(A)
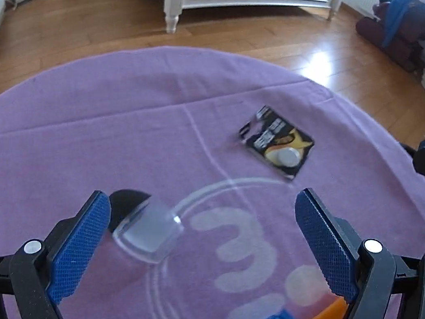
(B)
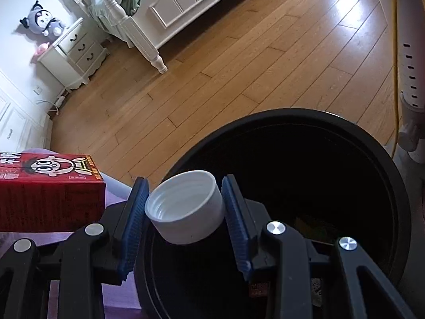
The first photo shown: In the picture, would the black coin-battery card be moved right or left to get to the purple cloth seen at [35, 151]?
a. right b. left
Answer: b.
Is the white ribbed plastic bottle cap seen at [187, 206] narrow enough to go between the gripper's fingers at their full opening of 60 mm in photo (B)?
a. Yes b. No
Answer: a.
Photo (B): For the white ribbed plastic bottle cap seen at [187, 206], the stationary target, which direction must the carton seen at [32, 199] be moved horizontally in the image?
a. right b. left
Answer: a.
